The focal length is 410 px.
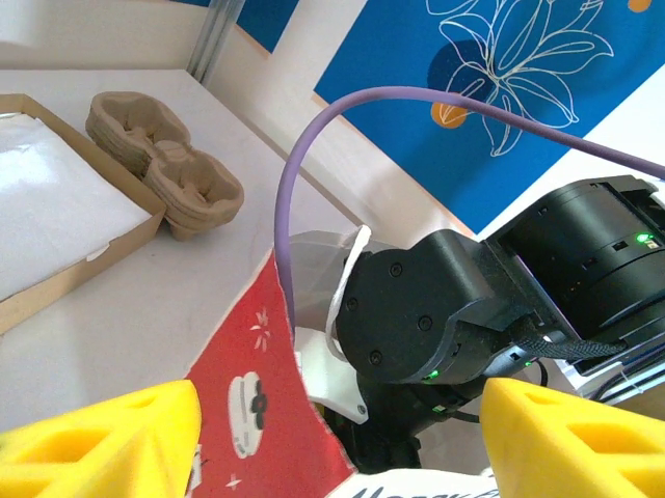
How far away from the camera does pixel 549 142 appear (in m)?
0.655

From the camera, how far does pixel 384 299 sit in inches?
6.94

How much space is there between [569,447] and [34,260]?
1.440ft

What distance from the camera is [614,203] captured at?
0.666ft

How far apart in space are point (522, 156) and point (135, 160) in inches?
23.07

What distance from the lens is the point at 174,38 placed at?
0.764m

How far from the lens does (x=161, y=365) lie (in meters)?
0.402

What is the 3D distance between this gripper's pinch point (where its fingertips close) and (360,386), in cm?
16.9

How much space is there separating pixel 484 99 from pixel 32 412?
710 millimetres

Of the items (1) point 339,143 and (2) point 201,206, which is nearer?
(2) point 201,206

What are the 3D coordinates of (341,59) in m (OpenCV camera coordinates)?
(0.015, -0.347, 0.746)

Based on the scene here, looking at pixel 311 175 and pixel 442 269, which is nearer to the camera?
pixel 442 269

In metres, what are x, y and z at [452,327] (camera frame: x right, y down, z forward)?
(0.046, 0.031, 0.159)

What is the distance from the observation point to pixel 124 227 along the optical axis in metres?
0.448

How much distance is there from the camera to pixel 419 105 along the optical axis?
719 mm

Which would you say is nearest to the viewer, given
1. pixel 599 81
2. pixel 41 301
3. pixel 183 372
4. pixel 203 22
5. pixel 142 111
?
pixel 41 301

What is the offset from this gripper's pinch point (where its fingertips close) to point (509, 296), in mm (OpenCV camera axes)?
(73, -15, 79)

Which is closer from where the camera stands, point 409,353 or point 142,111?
point 409,353

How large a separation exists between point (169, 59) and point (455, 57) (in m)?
0.538

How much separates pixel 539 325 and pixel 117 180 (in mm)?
468

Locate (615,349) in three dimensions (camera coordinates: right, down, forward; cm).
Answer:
(12.8, 4.6, 18.3)

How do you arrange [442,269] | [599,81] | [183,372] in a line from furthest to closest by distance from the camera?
1. [599,81]
2. [183,372]
3. [442,269]

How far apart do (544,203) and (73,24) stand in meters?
0.692

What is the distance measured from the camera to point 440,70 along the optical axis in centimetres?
68.4

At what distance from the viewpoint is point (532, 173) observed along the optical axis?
2.236 feet

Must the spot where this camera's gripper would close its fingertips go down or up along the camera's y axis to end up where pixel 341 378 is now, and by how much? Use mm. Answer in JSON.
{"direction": "down", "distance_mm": 44}

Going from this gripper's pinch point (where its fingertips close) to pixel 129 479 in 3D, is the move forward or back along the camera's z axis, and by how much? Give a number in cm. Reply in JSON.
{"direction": "back", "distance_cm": 2.8}
